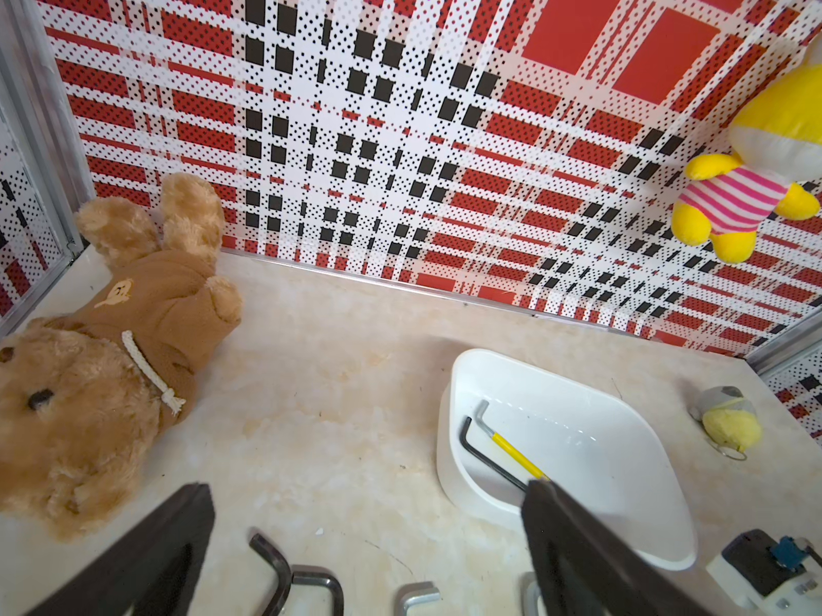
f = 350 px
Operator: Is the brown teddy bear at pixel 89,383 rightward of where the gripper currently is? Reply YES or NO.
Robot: NO
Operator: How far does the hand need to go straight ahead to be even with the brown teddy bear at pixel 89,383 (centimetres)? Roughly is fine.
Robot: Still 13 centimetres.
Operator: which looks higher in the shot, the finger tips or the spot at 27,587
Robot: The finger tips are higher in the shot.
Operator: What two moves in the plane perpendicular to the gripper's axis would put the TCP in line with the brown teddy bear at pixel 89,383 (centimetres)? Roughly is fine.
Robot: Shift 19 centimetres left and 7 centimetres down.
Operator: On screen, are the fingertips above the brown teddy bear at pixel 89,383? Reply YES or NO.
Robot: NO.
